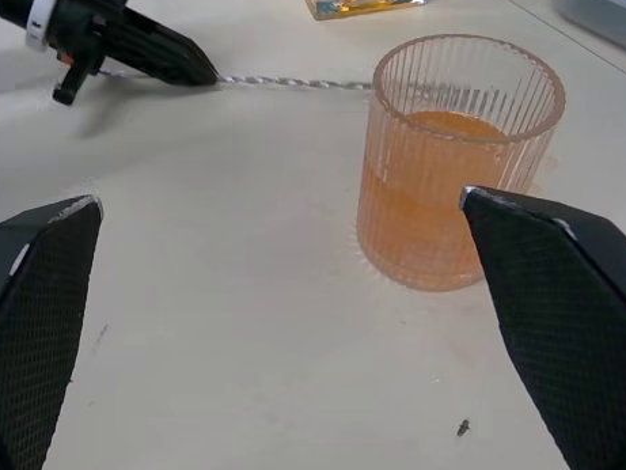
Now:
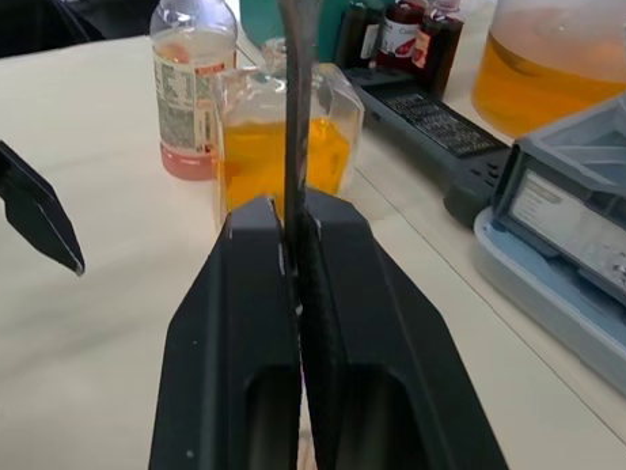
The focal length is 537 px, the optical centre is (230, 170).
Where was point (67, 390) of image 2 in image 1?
[198, 114]
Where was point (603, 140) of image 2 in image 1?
out of view
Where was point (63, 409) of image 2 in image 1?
[197, 125]
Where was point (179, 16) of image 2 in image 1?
out of view
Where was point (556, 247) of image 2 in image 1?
out of view
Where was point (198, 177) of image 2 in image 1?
out of view
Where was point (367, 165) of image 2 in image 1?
out of view
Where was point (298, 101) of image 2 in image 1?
moved
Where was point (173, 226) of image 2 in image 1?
[267, 5]
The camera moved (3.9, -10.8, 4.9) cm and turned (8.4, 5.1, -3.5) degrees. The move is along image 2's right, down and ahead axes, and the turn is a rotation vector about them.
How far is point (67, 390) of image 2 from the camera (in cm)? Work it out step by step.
Match in image 1: (198, 114)
Lens distortion: small
Corrected for the turn = (198, 114) rotated by (-8.4, -5.1, 3.5) degrees = (151, 189)
Disparity in y = 189 - 390 = -201 px
Pixels from centre = 189 - 170 = 19 px
Depth = (focal length * move down - pixels from centre * move ahead) / disparity = (537 * (-10.8) - 19 * 4.9) / (-201) = (-5799.6 - 93.1) / (-201) = -5892.7 / (-201) = 29.3 cm
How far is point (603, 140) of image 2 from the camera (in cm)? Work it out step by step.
Match in image 1: out of view, so can't triangulate
Depth: about 32.8 cm
